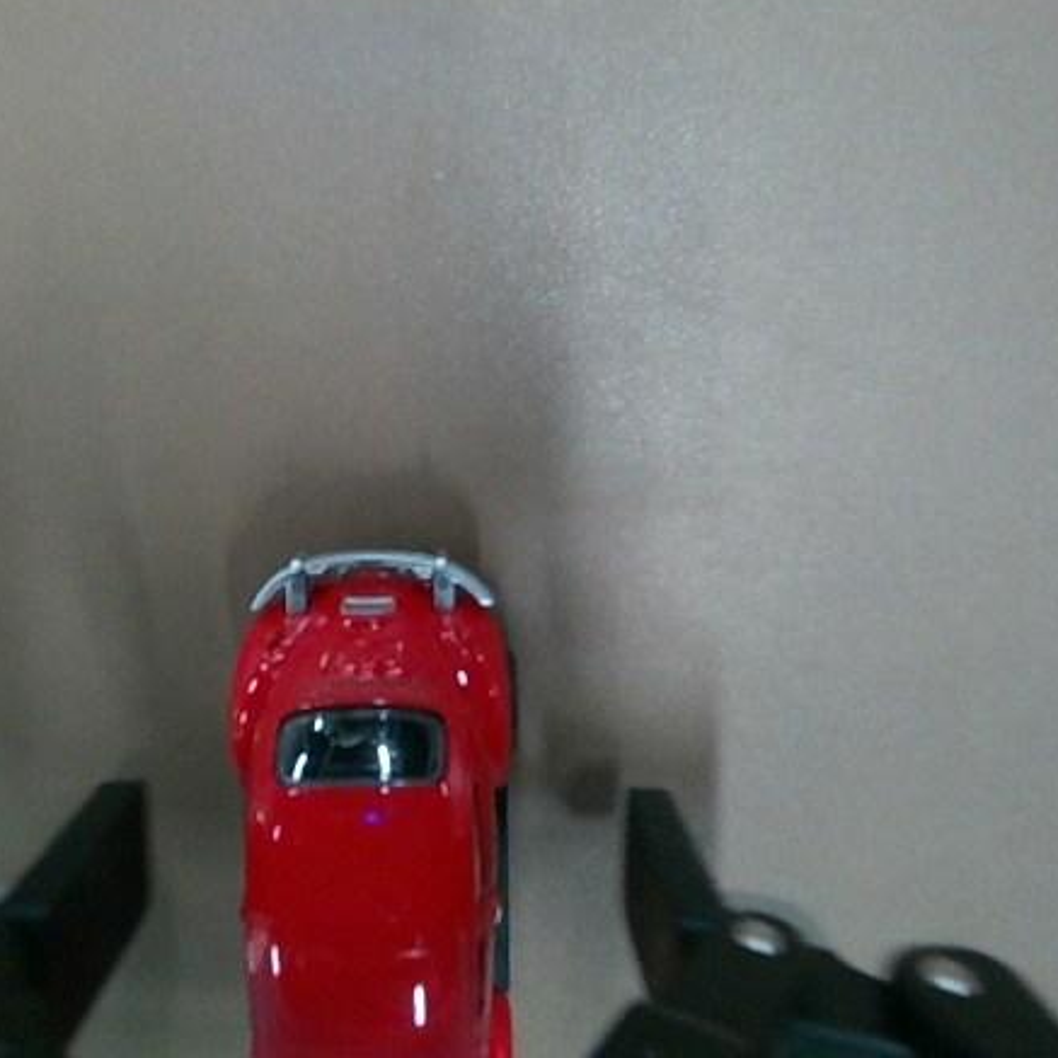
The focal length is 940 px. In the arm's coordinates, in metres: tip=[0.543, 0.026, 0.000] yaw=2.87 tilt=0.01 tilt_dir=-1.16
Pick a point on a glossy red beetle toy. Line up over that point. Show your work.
Glossy red beetle toy: at (371, 853)
Where the gripper would land: (394, 821)
Offset right in the picture ≈ 0.000 m
Offset up in the picture ≈ 0.015 m (measured parallel to the ground, though from here the point appears below the landing spot)
Picture right, in the arm's axes = (cos(yaw), sin(yaw)) = (cos(2.87), sin(2.87)) = (-0.963, 0.268)
Picture up, in the arm's axes = (-sin(yaw), cos(yaw)) = (-0.268, -0.963)
Move = offset right · picture right + offset up · picture up = 0.000 · (-0.963, 0.268) + 0.015 · (-0.268, -0.963) = (-0.004, -0.014) m
Target = tip + move = (0.543, 0.026) + (-0.004, -0.014) = (0.539, 0.012) m
Length of the move = √((-0.004)² + (-0.014)²) = 0.015 m
Lined up before the move (within 0.02 m)? 0.015 < 0.02, so yes
